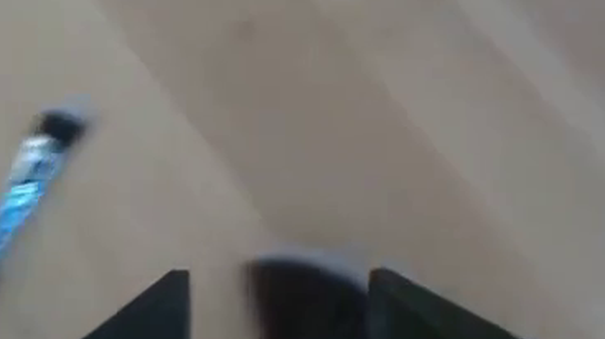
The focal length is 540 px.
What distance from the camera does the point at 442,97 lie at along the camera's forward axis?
6.97 inches

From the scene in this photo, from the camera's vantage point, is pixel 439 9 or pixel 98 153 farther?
pixel 439 9

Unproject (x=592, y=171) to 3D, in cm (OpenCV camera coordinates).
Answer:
(8.7, 0.1, 17.7)

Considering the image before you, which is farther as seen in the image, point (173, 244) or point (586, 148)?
point (586, 148)

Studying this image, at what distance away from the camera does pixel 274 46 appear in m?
0.17

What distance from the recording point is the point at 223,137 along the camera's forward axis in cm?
16.6

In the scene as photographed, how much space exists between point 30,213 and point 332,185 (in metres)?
0.09

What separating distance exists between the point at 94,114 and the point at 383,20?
9.7cm

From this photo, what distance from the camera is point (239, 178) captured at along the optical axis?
0.536ft

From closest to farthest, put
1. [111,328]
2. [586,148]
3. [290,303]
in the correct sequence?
[111,328]
[290,303]
[586,148]

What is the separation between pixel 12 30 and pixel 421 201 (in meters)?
0.14

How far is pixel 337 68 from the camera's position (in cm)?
17.5

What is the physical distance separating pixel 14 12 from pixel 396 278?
148 millimetres

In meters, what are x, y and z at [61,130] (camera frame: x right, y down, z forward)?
(-0.075, -0.012, 0.160)

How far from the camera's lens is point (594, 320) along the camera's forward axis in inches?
6.54

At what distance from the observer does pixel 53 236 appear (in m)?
0.15

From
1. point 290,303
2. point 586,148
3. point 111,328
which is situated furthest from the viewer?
point 586,148

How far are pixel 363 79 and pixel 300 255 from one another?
5.9cm

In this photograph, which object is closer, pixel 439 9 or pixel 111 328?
pixel 111 328

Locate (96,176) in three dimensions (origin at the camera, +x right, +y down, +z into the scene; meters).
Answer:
(-0.063, 0.002, 0.158)

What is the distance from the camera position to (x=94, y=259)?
152 millimetres

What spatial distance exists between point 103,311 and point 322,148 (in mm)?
83

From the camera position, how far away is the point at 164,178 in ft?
0.53
